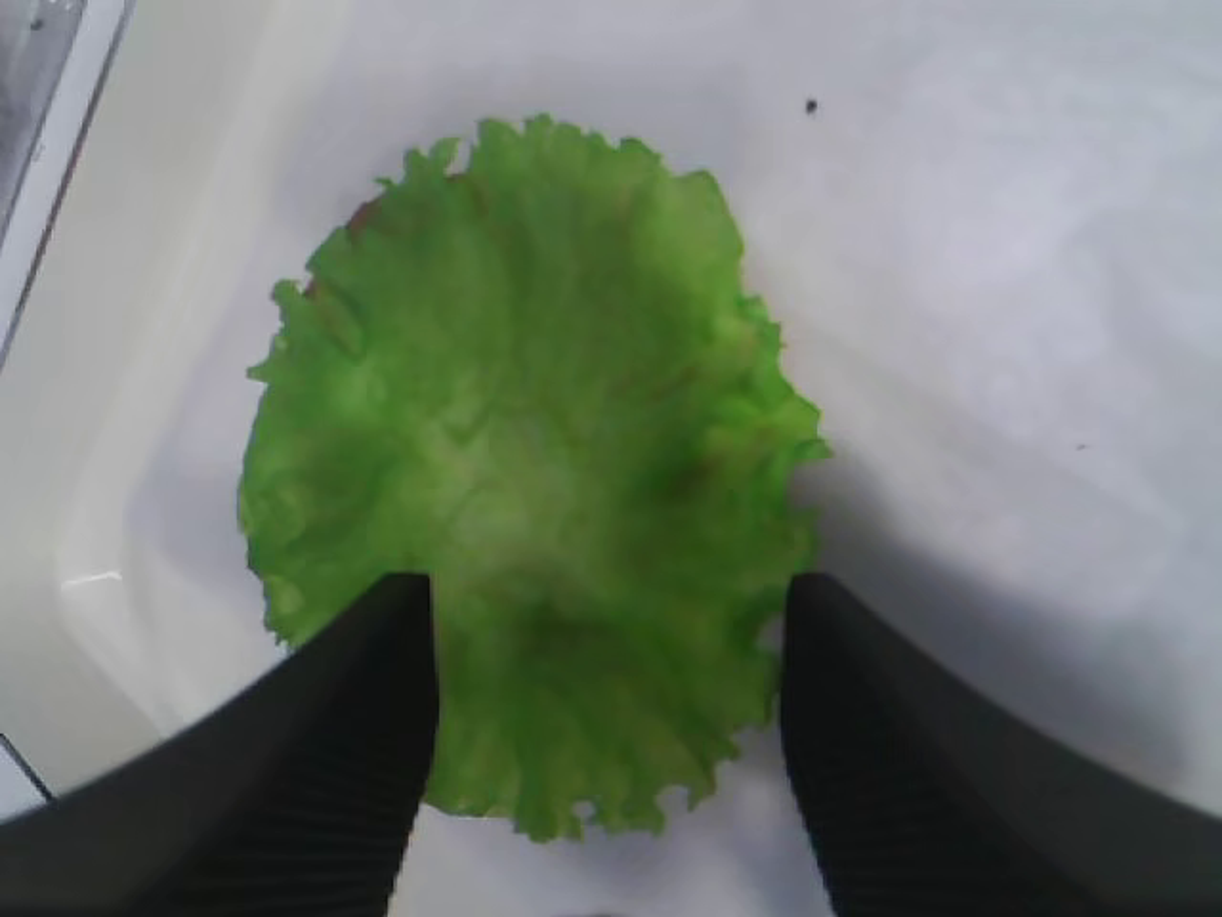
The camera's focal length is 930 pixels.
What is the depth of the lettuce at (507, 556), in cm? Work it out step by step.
True size: about 11.5 cm
Opposite edges: (439, 809), (618, 145)
Apparent size = sqrt((618 - 439)^2 + (809 - 145)^2) = 688 px
Depth = focal length * true size / apparent size = 930 * 11.5 / 688 = 15.5 cm
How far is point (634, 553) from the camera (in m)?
0.148
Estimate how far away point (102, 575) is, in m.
0.232
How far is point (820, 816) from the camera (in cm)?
10.5
